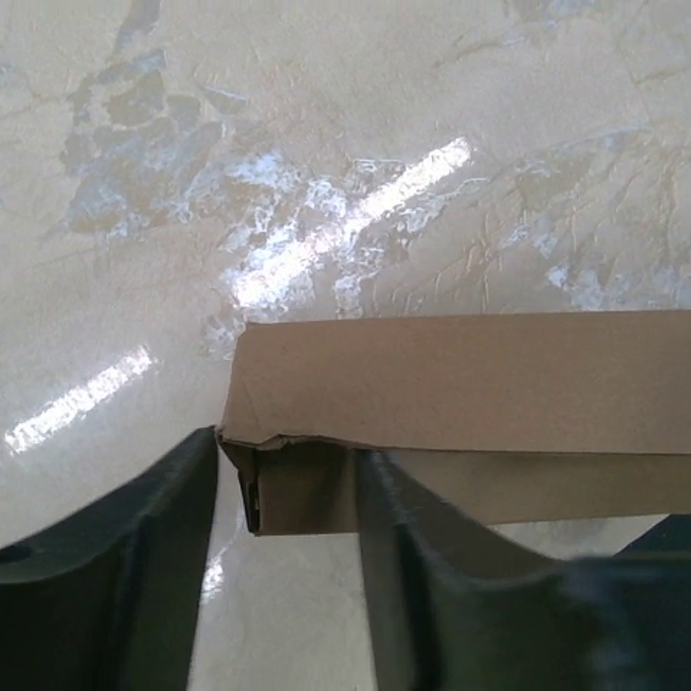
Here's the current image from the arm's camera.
Measured against the claw, the box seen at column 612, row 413 lies right.
